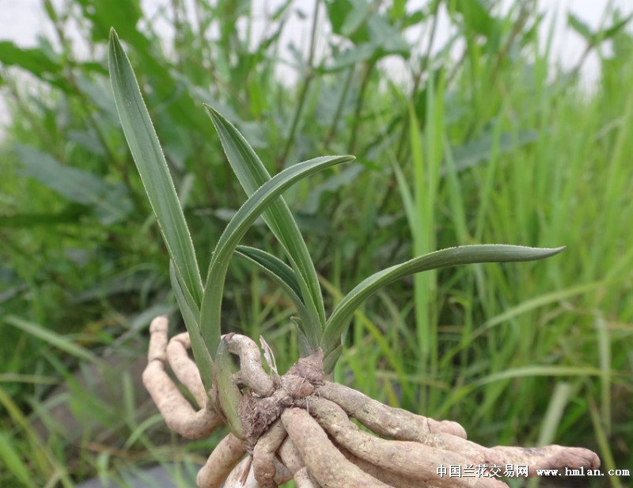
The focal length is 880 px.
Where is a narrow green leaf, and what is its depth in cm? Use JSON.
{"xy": [153, 167], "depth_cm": 30.2}
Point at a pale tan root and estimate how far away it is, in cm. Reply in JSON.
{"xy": [388, 417], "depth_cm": 27.9}
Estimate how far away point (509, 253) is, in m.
0.274
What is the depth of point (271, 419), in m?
0.288
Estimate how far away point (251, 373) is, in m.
0.291
